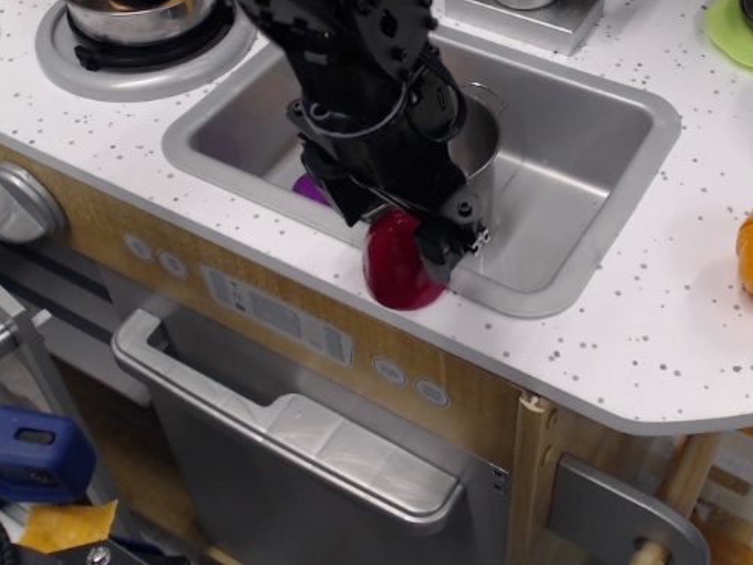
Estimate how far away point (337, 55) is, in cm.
31.0
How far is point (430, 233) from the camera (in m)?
0.38
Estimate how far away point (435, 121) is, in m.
0.38
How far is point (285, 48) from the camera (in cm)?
31.5
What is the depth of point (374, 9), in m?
0.29
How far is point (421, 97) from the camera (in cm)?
35.8
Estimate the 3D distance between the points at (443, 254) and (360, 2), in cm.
13.5
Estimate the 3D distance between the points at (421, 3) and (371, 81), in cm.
3.3
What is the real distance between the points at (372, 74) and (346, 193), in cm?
11.8
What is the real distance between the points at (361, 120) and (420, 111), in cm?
3.3
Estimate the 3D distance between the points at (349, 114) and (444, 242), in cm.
7.3
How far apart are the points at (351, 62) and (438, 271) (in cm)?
12.7
